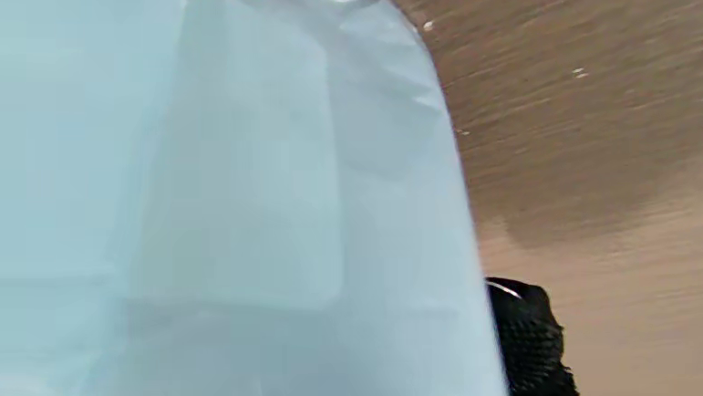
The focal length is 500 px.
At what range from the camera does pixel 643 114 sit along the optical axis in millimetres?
97

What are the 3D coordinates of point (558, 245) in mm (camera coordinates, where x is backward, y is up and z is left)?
(-134, -11, -48)

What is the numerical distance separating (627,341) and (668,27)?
0.133m

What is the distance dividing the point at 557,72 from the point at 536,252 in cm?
6.1

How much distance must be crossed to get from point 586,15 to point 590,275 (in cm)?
8.6

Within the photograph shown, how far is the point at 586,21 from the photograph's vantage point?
0.264 ft

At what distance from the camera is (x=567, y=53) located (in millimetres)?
85

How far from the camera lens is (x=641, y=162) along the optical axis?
10.8cm

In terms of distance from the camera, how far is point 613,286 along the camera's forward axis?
0.152 metres

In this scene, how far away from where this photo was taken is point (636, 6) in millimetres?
79

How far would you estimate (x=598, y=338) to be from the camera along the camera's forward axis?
0.604 feet

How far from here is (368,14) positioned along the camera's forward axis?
0.074m

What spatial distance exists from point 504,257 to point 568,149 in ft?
0.141

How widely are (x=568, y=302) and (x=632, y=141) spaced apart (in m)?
0.072

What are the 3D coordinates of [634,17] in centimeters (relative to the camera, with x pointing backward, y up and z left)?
(-8.0, 2.6, -4.0)

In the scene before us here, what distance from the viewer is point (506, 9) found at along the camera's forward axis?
3.06 inches

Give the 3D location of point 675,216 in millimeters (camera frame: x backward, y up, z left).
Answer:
(-124, -4, -68)

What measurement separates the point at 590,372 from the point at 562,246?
10.1 cm
